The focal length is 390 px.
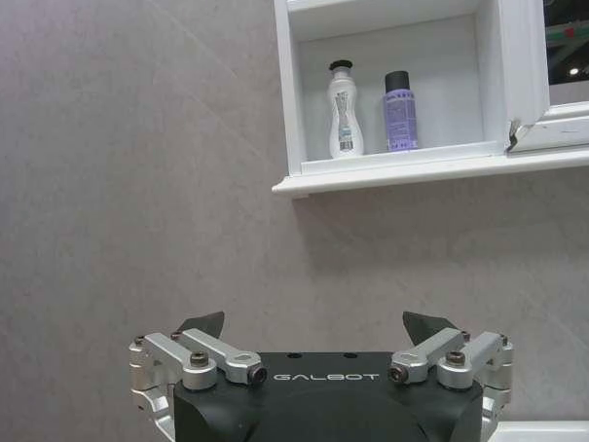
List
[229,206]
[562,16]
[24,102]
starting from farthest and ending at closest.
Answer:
[24,102] → [229,206] → [562,16]

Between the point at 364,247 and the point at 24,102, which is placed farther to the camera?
the point at 24,102

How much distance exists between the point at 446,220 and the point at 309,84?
0.305 m

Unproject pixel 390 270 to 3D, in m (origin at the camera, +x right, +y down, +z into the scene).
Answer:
(0.153, 0.078, 0.607)

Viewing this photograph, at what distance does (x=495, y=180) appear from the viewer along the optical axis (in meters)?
0.576

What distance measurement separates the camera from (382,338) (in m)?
0.611

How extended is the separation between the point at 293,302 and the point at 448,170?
1.053 feet

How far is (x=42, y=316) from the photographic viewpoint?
73.3 cm

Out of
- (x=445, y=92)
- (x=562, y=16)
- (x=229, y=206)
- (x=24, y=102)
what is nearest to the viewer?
(x=562, y=16)

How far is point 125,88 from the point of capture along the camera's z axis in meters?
0.693

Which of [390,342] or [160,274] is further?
[160,274]

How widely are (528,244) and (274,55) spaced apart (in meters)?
0.497

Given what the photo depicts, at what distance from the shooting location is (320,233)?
62.7cm

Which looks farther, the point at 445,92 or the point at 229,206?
the point at 229,206

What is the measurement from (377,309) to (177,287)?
348 mm

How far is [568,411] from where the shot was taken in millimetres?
561

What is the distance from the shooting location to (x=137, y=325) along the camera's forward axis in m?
0.695

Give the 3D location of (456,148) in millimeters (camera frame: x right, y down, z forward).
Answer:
(205, -92, 488)

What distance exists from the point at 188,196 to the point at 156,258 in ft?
0.419

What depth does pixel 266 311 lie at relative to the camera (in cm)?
64.7

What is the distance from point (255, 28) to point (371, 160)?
1.057 feet

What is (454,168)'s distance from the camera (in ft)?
1.549

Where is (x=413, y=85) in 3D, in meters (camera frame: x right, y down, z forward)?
(0.182, -0.209, 0.592)
